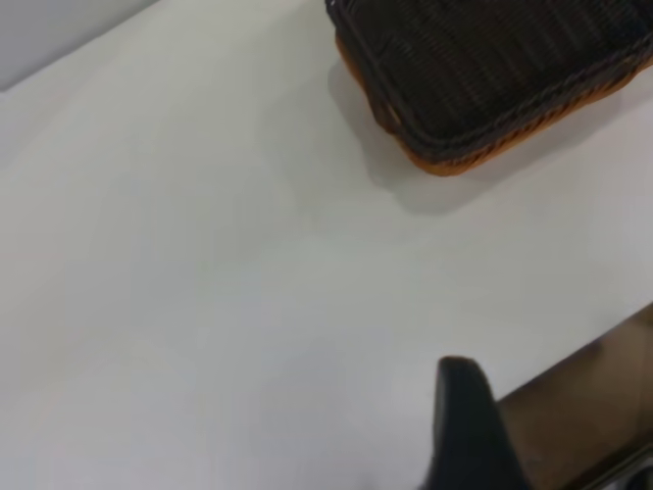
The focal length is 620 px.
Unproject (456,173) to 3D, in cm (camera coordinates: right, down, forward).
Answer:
(12.0, -7.8, 61.2)

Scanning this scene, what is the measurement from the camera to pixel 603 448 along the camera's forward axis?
1.308 meters

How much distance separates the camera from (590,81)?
21.45 inches

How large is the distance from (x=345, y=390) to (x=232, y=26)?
0.427 m

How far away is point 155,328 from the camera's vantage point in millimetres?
620

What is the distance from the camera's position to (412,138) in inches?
21.68

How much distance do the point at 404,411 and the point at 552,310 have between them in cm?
16.7

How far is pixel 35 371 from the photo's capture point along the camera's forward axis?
0.619 meters

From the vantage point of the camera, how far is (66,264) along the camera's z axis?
25.57 inches

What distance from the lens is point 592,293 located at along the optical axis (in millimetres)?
586

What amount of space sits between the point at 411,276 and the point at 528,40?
0.259 m

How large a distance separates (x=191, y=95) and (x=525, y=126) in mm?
360

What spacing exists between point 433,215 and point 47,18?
46.3 centimetres

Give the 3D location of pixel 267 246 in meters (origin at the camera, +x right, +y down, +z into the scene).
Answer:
(-0.067, -0.006, 0.634)

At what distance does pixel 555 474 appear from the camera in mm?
1302

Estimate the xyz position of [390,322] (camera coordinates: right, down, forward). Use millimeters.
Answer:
(54, 67, 598)

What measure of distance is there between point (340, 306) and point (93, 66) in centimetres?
40.0

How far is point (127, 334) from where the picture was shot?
0.621 metres
